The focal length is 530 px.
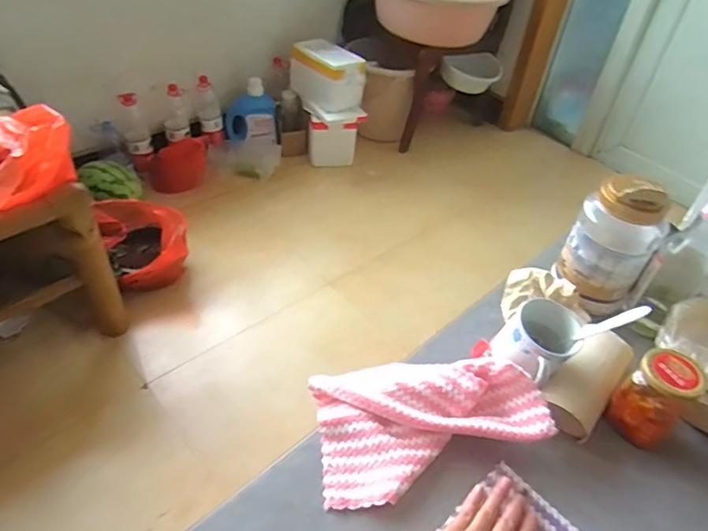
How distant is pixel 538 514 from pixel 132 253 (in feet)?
4.289

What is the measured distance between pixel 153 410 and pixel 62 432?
19.9cm

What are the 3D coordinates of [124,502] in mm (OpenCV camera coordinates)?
(-480, 495, 1114)

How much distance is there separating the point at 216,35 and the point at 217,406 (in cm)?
129.1

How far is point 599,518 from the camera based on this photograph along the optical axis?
553mm

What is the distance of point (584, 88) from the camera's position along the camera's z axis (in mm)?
2033

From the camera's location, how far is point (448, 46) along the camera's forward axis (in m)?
1.910

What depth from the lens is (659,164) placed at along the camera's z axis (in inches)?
77.49

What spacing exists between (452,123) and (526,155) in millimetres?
371

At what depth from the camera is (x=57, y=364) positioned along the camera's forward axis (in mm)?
1316

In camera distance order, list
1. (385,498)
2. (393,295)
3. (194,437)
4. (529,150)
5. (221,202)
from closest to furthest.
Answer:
(385,498), (194,437), (393,295), (221,202), (529,150)

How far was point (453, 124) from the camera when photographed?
92.88 inches

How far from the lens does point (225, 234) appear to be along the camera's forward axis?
1681 millimetres

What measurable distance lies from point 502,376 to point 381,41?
1663 millimetres

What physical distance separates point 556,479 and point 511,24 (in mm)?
1863

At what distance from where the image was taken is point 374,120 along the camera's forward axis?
200.3cm

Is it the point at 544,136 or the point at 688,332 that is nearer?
the point at 688,332

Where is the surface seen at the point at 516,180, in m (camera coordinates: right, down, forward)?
(0.629, -0.332, 2.069)

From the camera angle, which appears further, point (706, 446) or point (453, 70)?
point (453, 70)

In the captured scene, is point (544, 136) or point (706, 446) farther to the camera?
point (544, 136)

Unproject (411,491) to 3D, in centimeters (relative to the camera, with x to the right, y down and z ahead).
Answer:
(6.1, 23.6, 55.8)

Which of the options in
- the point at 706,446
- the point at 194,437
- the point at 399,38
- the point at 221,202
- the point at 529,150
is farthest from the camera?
the point at 529,150

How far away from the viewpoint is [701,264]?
2.167 feet
